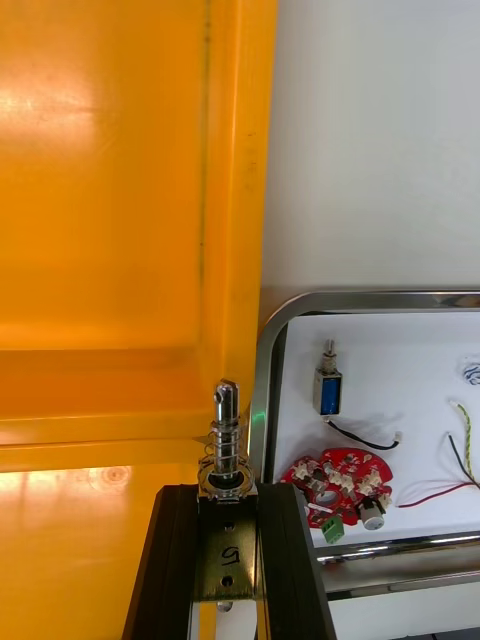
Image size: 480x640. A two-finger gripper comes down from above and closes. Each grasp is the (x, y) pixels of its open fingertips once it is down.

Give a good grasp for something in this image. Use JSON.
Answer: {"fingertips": [[299, 380], [350, 375]]}

